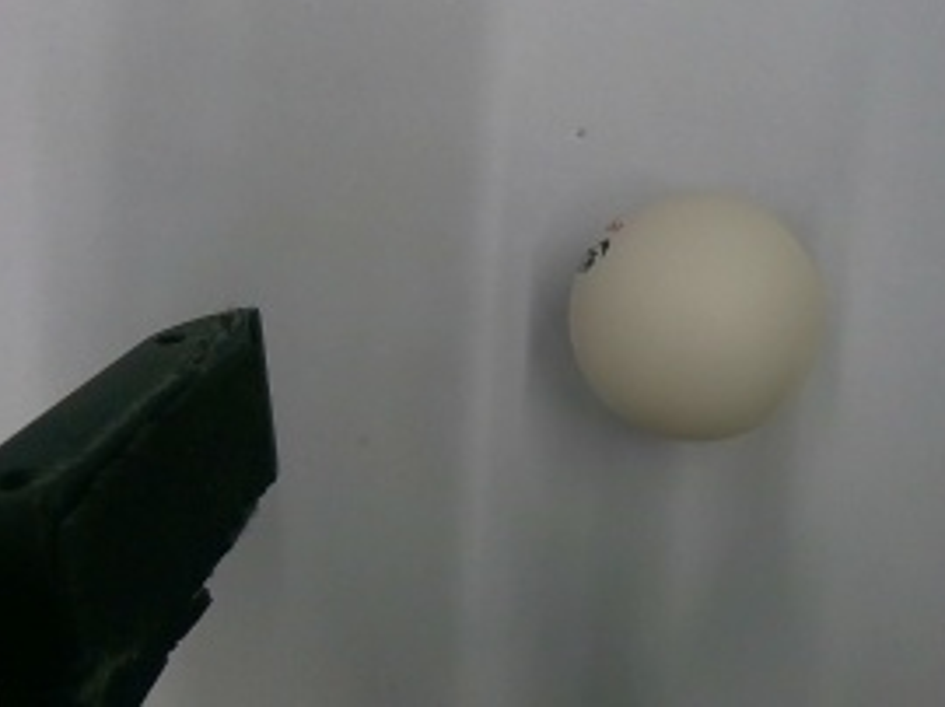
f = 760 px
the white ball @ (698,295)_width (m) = 0.039
